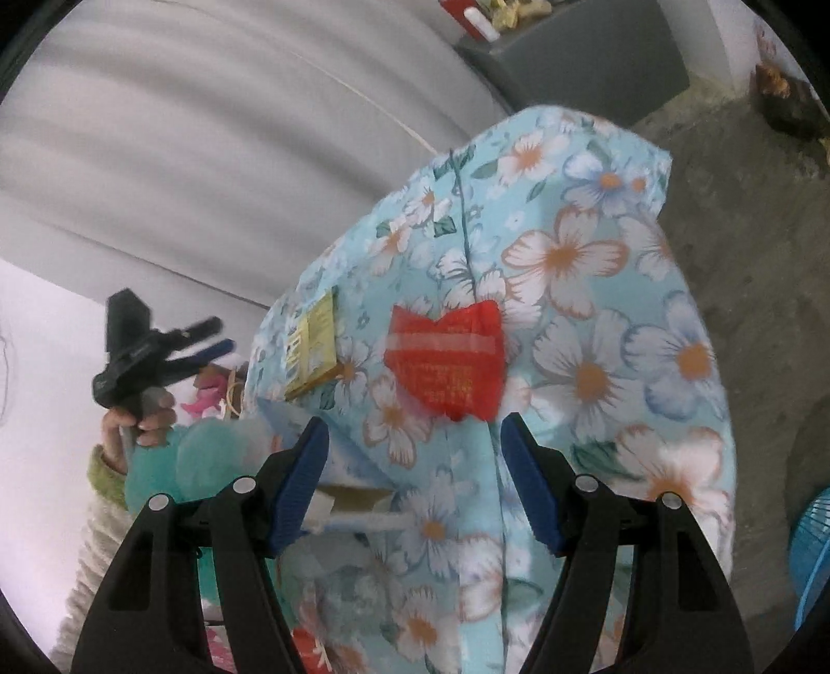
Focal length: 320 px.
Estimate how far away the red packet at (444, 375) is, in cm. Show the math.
Physical size ≈ 5.6 cm
Edge pixels: (442, 317), (446, 415)
Size in the image = sqrt((446 - 442)^2 + (415 - 317)^2) = 98 px
Distance from the camera = focal length * physical size / size in the image = 320 * 5.6 / 98 = 18.3 cm
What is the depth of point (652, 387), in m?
0.115
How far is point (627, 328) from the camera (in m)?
0.131
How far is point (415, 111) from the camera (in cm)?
74.2
